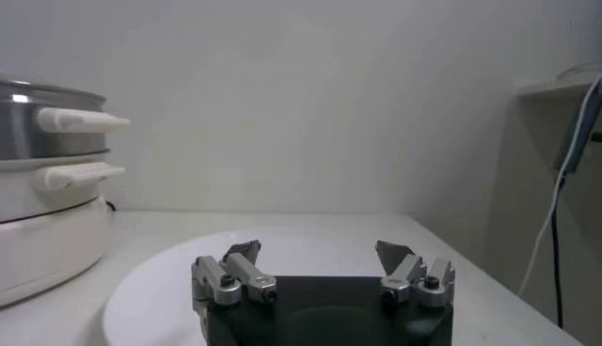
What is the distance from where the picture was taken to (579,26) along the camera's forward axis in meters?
0.62

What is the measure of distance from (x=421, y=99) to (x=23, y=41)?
83.1 cm

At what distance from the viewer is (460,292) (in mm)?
345

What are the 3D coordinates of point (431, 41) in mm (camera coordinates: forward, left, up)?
(629, -257, 273)

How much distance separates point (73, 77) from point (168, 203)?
0.33 meters

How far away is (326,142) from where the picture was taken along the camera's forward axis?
0.67 m

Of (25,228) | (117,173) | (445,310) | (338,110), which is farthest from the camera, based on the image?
(338,110)

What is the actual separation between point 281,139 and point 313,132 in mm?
70

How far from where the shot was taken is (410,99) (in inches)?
25.51

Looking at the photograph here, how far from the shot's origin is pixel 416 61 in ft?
2.09

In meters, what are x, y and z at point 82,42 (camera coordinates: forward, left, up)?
(0.638, 0.459, 0.277)

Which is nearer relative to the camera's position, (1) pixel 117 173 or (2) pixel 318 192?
(1) pixel 117 173

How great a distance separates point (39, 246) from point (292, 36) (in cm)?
53.8

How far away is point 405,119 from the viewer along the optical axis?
0.66 meters

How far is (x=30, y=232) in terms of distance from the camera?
30.8 centimetres

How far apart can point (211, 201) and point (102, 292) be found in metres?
0.36

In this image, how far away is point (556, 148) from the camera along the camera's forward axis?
0.66m

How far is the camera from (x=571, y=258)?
687 mm

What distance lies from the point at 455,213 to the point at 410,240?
238mm

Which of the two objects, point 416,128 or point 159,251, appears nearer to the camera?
point 159,251

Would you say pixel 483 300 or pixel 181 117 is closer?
pixel 483 300

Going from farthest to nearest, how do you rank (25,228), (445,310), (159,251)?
(159,251)
(25,228)
(445,310)

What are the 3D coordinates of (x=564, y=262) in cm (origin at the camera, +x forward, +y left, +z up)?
(69.0, -58.1, -19.2)
